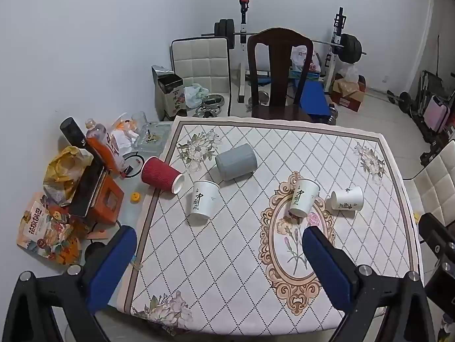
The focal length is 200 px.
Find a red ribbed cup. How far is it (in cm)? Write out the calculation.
Pixel: (162, 174)
Endpoints: (143, 166), (182, 185)
Span in the image = √((182 - 143)² + (185 - 166)²) = 43 px
Physical span ≈ 12.9 cm
Distance from the camera = focal length · physical span / span in the image = 200 · 12.9 / 43 = 60.0 cm
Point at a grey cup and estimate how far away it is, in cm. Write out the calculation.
Pixel: (236, 162)
Endpoints: (218, 169), (255, 155)
Span in the image = √((255 - 218)² + (169 - 155)²) = 40 px
Physical span ≈ 11.1 cm
Distance from the camera = focal length · physical span / span in the image = 200 · 11.1 / 40 = 55.5 cm
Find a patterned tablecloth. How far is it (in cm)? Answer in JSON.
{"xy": [216, 261], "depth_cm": 46.6}
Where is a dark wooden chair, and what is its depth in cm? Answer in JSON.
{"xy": [277, 73], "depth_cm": 115.3}
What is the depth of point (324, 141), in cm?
67.3
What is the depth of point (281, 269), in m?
0.438
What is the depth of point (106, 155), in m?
0.573
